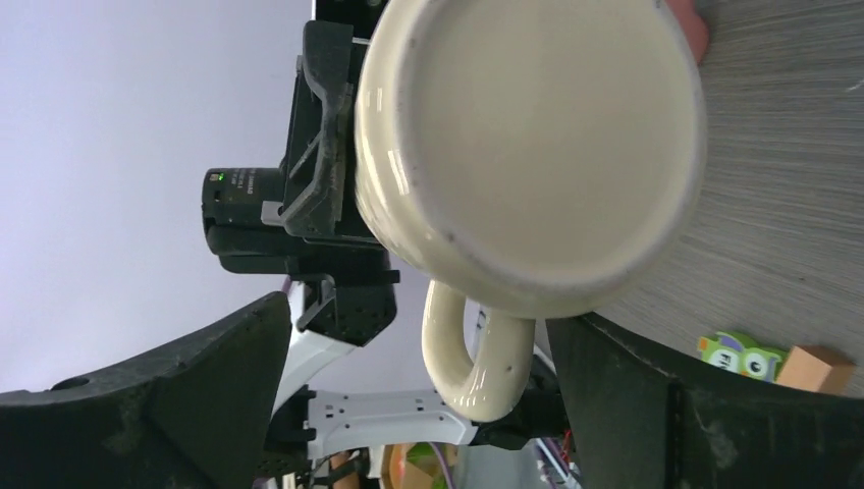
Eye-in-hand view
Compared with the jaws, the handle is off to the right.
